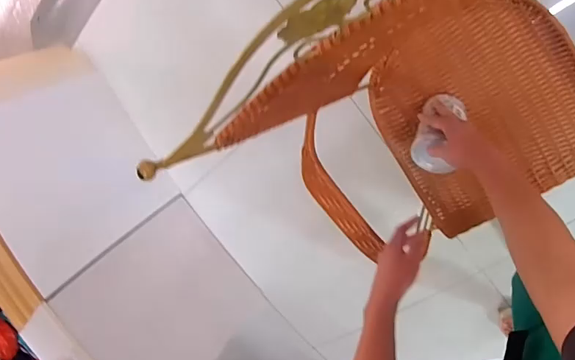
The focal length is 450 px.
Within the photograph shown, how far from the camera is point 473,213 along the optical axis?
876 mm

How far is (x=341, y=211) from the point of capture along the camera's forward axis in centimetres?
71.0

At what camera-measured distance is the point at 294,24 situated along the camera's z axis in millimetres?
285

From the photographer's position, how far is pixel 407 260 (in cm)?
61.8

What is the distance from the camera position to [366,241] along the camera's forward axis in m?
0.72

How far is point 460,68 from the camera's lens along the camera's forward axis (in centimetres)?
74.2

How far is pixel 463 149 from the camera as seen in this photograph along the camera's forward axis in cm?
60.0

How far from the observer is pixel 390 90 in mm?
807
